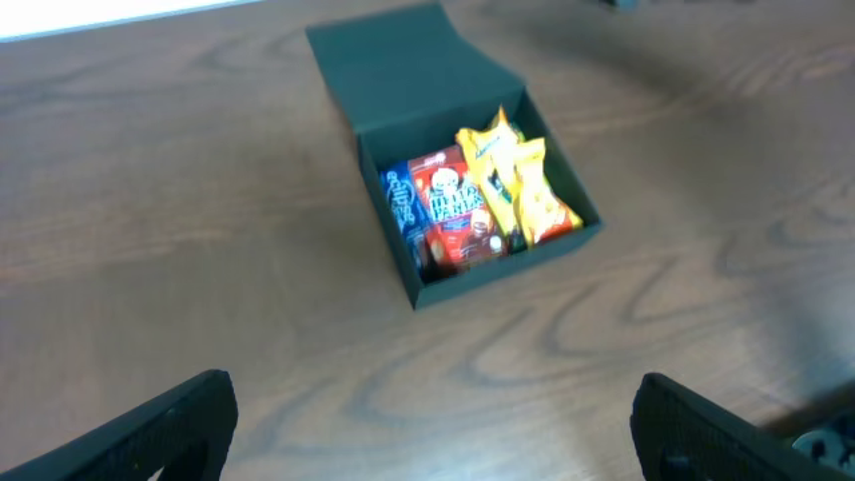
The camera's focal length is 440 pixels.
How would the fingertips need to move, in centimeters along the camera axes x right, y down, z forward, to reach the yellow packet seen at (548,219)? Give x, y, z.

(12.1, -5.5, 35.0)

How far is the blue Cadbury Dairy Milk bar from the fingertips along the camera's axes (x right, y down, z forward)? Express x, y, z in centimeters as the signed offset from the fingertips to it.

(-3.5, -9.6, 36.0)

